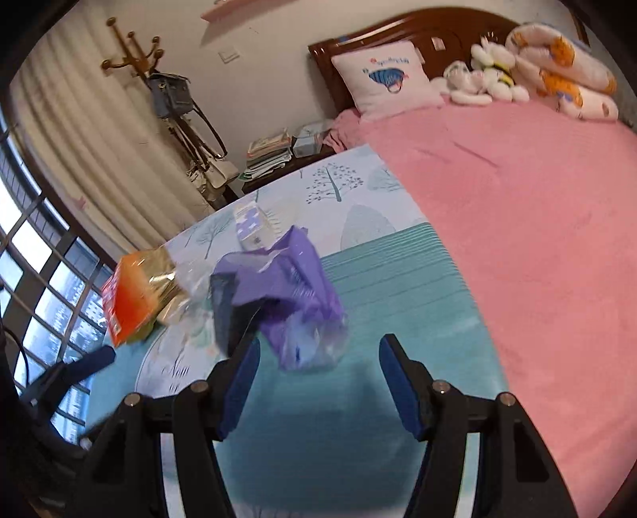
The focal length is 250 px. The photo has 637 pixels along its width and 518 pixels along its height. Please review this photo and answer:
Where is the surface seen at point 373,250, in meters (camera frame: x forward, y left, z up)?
(0.226, -0.052, 0.023)

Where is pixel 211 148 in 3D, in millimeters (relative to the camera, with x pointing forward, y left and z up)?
(918, 484, 571)

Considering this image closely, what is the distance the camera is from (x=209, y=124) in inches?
33.94

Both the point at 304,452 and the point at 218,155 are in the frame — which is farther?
the point at 218,155

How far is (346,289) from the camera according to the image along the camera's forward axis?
0.211 metres

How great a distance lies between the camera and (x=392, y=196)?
265 mm

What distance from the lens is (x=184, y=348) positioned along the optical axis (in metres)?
0.250

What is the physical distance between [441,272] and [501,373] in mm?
94

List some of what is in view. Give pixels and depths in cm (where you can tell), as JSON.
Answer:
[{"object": "window", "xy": [44, 271]}, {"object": "purple bag", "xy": [295, 295], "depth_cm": 16.1}]

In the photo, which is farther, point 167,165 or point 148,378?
point 167,165

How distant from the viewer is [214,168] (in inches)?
35.08

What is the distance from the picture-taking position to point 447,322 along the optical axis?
0.155m

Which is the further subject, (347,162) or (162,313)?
(347,162)

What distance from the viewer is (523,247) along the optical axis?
28.3cm

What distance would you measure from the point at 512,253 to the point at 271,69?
1251 millimetres

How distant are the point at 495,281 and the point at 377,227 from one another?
199 mm

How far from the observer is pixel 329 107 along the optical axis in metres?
1.041

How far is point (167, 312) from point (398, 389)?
0.970 feet
